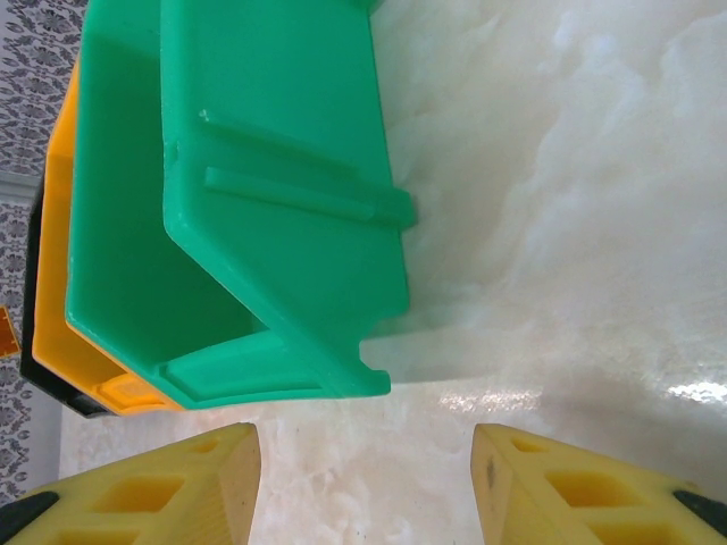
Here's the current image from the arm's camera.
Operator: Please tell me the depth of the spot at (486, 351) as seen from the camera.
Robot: The depth is 12.5 cm.
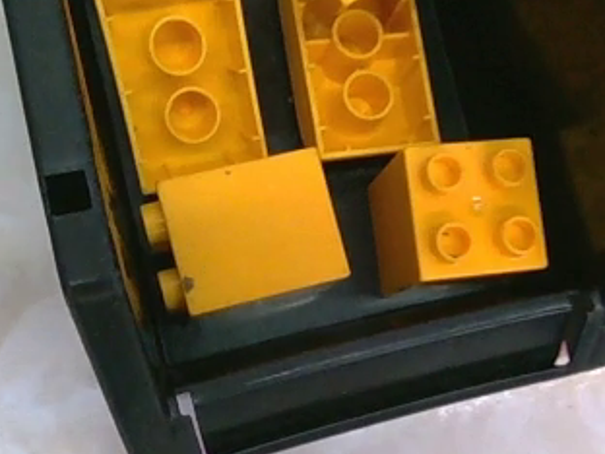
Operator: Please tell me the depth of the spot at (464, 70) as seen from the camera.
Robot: The depth is 21.9 cm.
